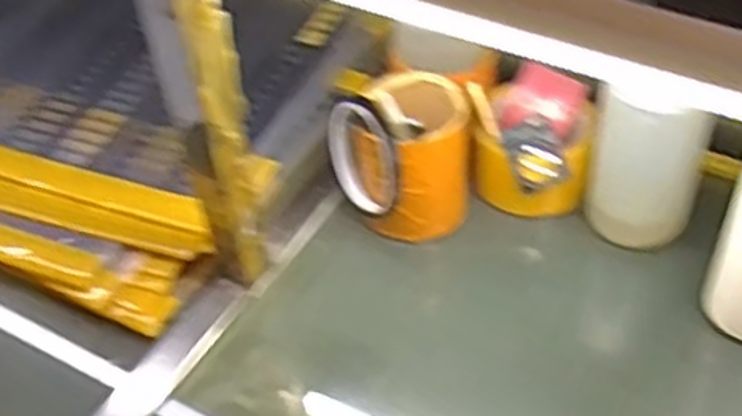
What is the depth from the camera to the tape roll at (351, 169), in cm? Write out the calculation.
Opposite edges: (356, 96), (370, 218)
Actual span across the view ≈ 9.3 cm
Span in pixels = √((370 − 356)² + (218 − 96)²) = 123 px
Focal length ≈ 960 px
Distance from the camera = focal length × actual span / span in pixels = 960 × 9.3 / 123 = 72.6 cm
